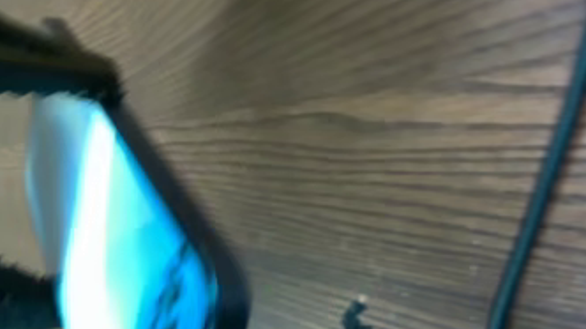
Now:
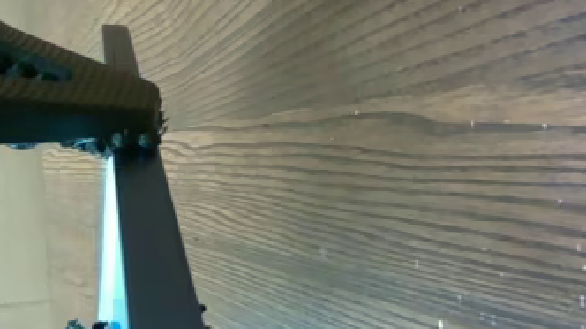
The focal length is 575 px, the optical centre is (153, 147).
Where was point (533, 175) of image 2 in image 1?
[438, 166]
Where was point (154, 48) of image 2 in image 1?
[114, 50]
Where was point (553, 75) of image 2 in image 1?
[454, 81]
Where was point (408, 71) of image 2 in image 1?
[339, 77]
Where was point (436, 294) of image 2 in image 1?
[359, 272]
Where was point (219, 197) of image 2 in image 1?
hidden
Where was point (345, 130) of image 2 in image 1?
[284, 128]
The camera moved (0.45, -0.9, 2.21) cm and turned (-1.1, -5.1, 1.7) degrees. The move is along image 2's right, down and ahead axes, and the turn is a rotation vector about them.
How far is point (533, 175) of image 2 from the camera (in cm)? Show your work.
In image 1: (438, 166)
Lens distortion: small
With the camera's turn undone = (438, 166) rotated by (1.1, 5.1, -1.7) degrees = (505, 146)
Shift in y = 146 - 175 = -29 px
Pixels from centre = 146 - 147 = -1 px
Depth = (focal length * move down - pixels from centre * move ahead) / shift = (575 * (-0.9) - (-1) * 2.21) / (-29) = (-517.5 - (-2.21)) / (-29) = -515.29 / (-29) = 17.8 cm
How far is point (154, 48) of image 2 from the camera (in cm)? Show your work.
In image 1: (114, 50)
Lens distortion: small
With the camera's turn undone = (114, 50) rotated by (1.1, 5.1, -1.7) degrees = (162, 39)
Shift in y = 39 - 48 = -9 px, too small to triangulate
Depth ~ 43.5 cm
